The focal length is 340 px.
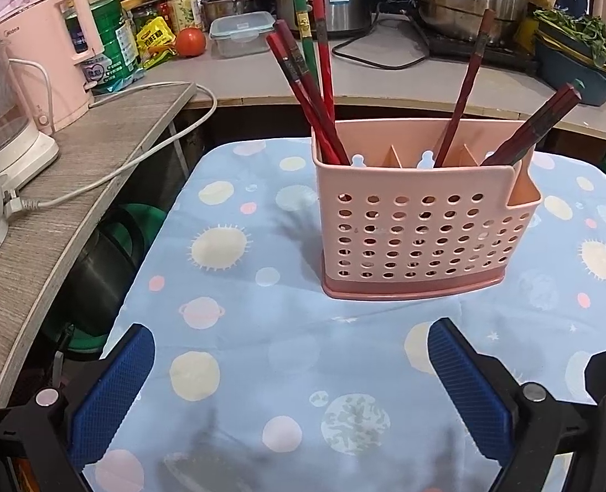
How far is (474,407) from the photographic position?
7.6cm

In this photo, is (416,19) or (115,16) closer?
(115,16)

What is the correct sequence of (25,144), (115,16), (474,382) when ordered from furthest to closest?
(115,16) > (25,144) > (474,382)

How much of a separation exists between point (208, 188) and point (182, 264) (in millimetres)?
126

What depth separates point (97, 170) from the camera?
0.359m

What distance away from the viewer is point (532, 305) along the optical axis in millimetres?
272

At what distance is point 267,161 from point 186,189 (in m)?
0.117

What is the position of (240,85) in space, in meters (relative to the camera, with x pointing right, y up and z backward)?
(-0.108, 0.278, -0.539)

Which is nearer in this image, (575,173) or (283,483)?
(283,483)

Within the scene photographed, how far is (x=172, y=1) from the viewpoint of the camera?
0.687 metres

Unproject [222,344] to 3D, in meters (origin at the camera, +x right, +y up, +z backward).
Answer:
(-0.069, -0.086, -0.283)

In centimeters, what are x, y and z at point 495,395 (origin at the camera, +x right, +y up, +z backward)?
(4.6, -3.7, -6.7)

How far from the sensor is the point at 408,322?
0.282 metres

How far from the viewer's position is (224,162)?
461 mm

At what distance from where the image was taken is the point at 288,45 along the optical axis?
0.184m

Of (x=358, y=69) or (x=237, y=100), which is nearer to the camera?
(x=237, y=100)

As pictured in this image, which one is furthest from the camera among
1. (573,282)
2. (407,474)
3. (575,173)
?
(575,173)

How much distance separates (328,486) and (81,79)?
677 millimetres

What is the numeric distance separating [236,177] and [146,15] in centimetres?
62.6

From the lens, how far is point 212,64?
630 mm

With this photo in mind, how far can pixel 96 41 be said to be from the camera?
421 millimetres

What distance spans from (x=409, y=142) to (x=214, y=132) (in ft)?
1.654

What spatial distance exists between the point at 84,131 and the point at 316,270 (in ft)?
1.401
